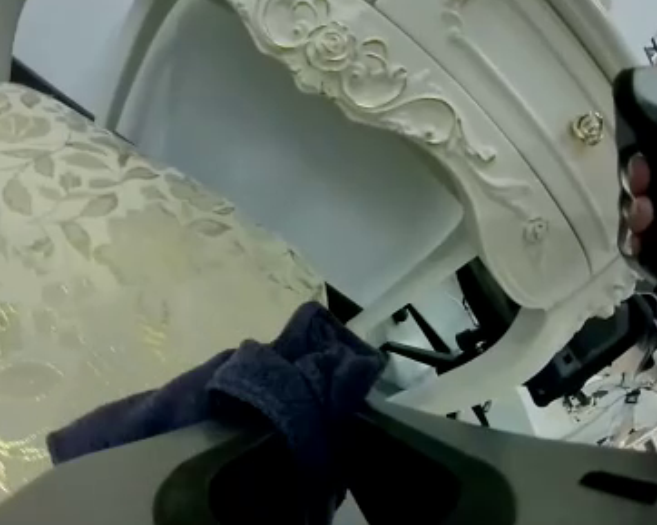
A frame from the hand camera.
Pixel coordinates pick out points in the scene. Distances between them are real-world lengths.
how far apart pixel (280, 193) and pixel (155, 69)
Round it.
approx. 47 cm
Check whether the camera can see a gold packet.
no
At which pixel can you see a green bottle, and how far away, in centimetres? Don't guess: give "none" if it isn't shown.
none
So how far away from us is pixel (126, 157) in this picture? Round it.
approx. 16 cm
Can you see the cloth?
yes
